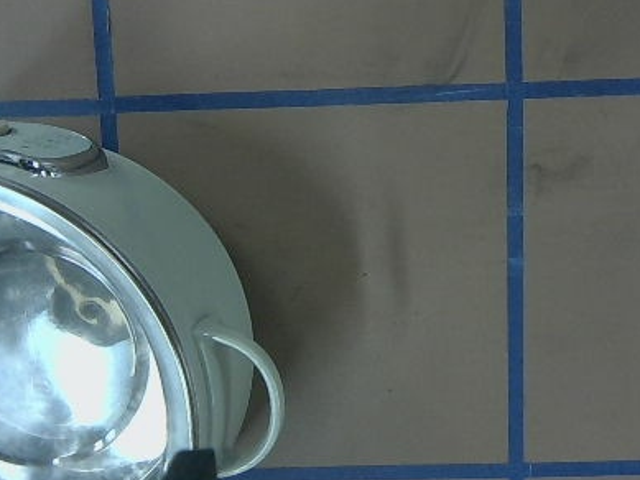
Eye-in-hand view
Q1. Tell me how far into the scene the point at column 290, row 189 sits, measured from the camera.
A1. 46.1 cm

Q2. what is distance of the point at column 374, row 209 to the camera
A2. 45.8 cm

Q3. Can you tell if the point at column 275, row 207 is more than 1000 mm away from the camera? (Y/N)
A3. N

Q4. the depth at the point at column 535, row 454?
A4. 47.8 cm

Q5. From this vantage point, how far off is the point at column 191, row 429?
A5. 35.3 cm

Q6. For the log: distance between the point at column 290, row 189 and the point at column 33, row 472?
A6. 20.2 cm

